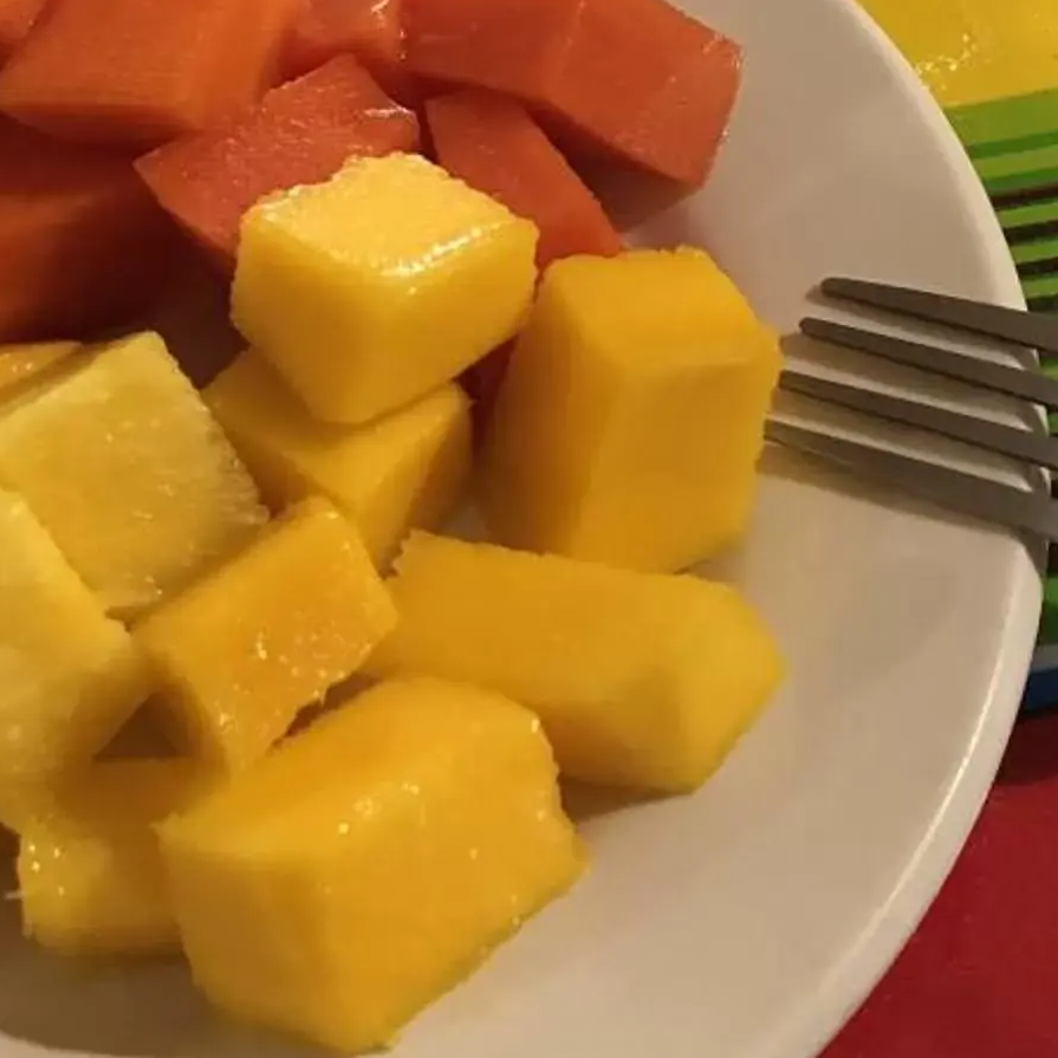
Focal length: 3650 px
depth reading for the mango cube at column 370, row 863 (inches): 12.5
